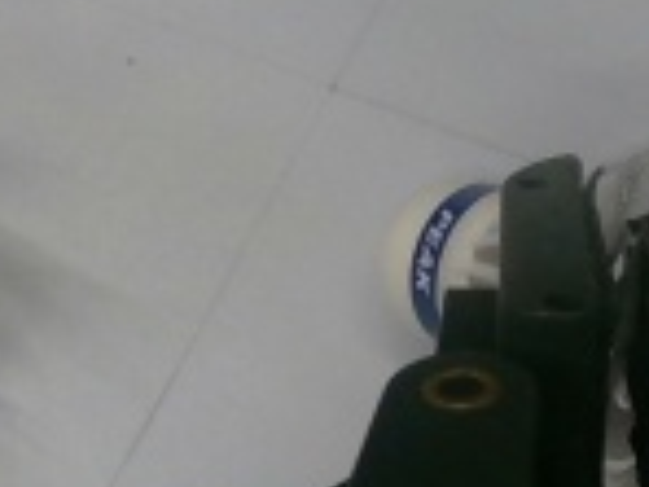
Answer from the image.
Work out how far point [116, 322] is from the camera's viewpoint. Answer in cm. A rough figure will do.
18
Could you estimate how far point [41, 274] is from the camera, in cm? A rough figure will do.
19
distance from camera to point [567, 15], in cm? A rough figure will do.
17
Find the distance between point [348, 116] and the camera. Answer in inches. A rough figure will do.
7
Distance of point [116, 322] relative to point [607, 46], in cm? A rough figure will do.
10
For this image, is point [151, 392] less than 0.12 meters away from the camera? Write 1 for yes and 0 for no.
0
